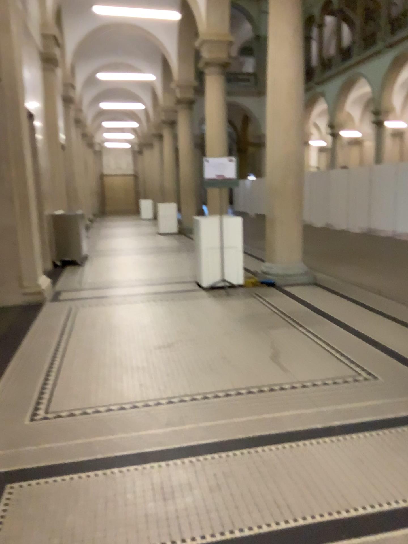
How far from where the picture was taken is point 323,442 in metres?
2.45

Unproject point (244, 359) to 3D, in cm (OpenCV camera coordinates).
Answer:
(32, 72, 364)

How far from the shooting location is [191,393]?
3.08m

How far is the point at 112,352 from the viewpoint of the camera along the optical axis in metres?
3.88

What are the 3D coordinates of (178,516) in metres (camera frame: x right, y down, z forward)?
(-0.11, 1.07, 1.94)

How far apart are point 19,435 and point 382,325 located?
3.35 m

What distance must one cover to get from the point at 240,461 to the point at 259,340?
6.02 ft

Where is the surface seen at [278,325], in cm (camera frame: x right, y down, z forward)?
(74, 55, 448)

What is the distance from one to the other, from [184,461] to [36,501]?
2.39ft

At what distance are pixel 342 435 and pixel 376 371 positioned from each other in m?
0.98

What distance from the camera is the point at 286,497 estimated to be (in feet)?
6.63

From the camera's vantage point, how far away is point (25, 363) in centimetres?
372

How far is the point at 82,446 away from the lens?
2488 millimetres

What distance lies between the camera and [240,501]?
2.01 meters

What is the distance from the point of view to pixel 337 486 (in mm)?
2084

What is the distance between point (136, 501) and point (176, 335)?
89.2 inches

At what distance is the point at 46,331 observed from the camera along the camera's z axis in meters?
4.50
